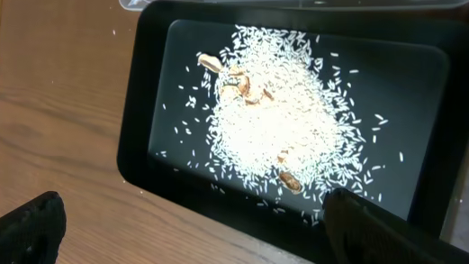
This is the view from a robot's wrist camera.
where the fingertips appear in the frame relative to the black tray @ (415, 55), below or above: below
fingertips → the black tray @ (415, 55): 9 inches
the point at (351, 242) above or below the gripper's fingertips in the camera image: below
